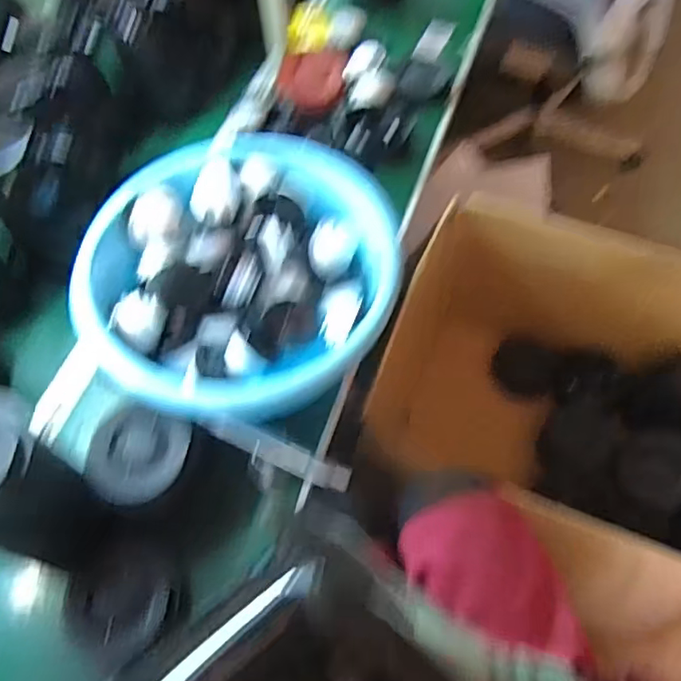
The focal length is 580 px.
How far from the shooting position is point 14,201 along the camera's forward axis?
67.5 cm

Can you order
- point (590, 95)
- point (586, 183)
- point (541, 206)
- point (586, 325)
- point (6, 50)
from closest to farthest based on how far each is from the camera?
point (6, 50)
point (586, 325)
point (541, 206)
point (590, 95)
point (586, 183)

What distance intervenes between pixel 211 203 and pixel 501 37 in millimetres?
964

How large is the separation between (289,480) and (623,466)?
58.3cm

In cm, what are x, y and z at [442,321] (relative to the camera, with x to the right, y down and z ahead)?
(19.0, -3.5, 107.0)

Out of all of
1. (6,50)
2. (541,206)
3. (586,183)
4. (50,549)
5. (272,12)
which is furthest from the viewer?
(586,183)

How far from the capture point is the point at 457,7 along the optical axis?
40.15 inches

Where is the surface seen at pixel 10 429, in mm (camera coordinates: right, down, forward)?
(-290, 78, 506)

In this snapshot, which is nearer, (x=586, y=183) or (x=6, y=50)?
(x=6, y=50)

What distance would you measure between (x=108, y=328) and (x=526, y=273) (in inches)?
27.99

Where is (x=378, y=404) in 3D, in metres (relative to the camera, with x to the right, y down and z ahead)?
(0.068, 0.115, 1.032)

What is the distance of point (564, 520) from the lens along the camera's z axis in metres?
0.696

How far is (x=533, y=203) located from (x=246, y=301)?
0.772m

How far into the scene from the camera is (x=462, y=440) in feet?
3.415

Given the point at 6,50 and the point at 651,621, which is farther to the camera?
the point at 6,50

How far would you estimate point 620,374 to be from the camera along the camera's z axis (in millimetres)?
963

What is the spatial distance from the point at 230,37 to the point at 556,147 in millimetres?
1024

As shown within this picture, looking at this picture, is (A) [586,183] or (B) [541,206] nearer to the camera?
(B) [541,206]

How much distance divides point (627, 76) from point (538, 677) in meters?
1.385

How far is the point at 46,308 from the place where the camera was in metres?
0.730

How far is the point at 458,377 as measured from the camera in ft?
3.487

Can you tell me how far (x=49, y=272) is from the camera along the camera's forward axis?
0.725m

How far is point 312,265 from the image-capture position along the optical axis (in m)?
0.726
